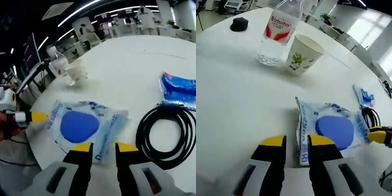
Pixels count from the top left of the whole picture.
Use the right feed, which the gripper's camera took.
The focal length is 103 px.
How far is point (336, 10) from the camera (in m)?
5.049
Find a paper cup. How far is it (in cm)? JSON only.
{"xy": [303, 54], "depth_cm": 19.5}
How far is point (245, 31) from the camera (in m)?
0.271
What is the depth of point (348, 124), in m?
0.194
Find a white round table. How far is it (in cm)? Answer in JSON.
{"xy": [211, 100], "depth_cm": 11.6}
